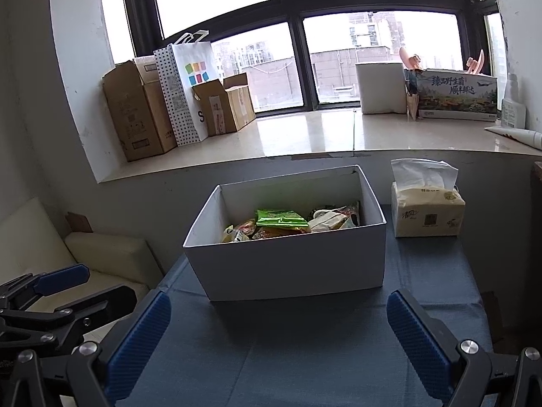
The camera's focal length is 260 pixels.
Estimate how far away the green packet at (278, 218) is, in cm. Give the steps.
Physical size ≈ 8.2 cm
Edge pixels: (257, 218), (305, 220)
Size in the image = √((305 − 257)² + (220 − 218)²) = 48 px
Depth = focal length × physical size ÷ size in the image = 260 × 8.2 ÷ 48 = 44.4 cm
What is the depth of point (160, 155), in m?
0.899
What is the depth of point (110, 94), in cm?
80.5
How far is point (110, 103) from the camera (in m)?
0.826
